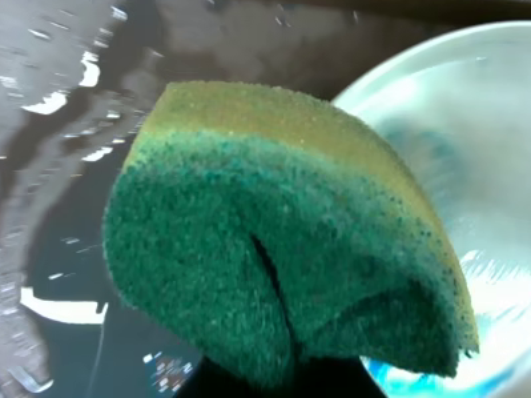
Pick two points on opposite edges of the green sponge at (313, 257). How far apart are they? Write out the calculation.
True size ≈ 6.1 cm
Endpoints: (133, 145), (463, 351)
Size in the image = √((463 − 133)² + (351 − 145)²) = 389 px
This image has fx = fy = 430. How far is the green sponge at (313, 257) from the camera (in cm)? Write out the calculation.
Distance = focal length × true size / size in the image = 430 × 6.1 / 389 = 6.7 cm
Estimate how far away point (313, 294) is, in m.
0.066
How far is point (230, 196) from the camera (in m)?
0.061
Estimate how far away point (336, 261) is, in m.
0.064
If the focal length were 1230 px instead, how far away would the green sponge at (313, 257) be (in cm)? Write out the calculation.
Distance = focal length × true size / size in the image = 1230 × 6.1 / 389 = 19.3 cm
